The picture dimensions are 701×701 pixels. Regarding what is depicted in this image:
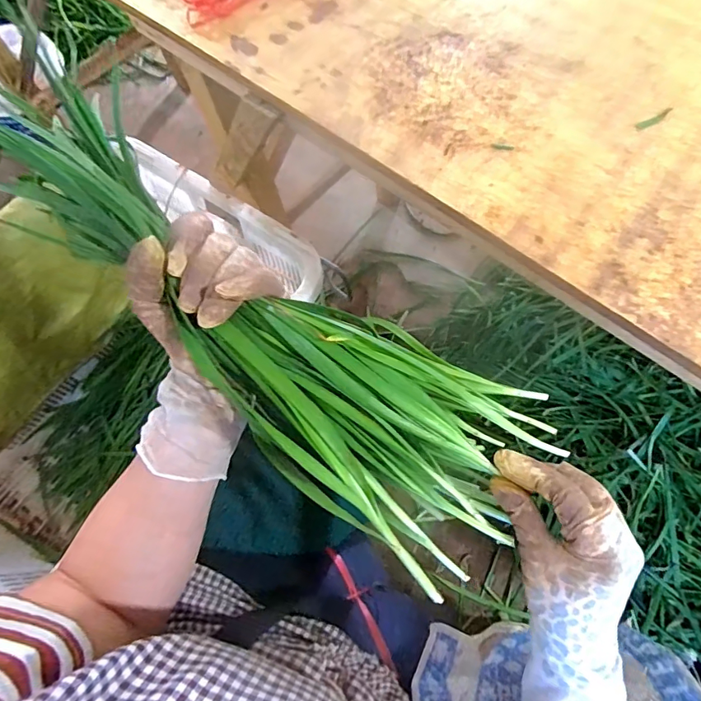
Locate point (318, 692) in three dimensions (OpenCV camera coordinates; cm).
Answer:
(-1.8, 21.9, 29.3)

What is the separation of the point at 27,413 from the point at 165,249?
827 mm

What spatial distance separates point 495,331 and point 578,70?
565 millimetres

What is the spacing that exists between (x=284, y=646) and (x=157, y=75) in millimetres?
1538

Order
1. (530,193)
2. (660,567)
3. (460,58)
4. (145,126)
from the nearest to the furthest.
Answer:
(530,193) → (460,58) → (660,567) → (145,126)

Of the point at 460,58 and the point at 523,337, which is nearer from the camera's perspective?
the point at 460,58

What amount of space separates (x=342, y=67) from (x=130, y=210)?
0.946 feet

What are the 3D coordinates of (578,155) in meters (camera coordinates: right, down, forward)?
(0.211, -0.177, 0.410)

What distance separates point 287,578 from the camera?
0.487 metres

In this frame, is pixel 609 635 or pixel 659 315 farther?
pixel 659 315

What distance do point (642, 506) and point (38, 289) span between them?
110.5 centimetres

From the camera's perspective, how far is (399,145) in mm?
433

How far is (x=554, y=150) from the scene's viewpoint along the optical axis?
41.5cm

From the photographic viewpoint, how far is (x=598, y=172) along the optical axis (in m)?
0.399

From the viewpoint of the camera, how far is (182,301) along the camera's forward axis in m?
0.302

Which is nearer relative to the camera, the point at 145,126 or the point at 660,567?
the point at 660,567

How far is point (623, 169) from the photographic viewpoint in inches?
15.63

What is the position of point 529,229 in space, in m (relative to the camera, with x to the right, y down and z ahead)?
(0.154, -0.101, 0.381)

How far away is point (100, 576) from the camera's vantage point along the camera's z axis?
354 millimetres

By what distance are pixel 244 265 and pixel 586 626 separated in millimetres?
302

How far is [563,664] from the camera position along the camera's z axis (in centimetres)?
26.3

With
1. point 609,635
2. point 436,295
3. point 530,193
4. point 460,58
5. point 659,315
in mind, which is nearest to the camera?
point 609,635

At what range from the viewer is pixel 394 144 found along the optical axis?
0.434 meters
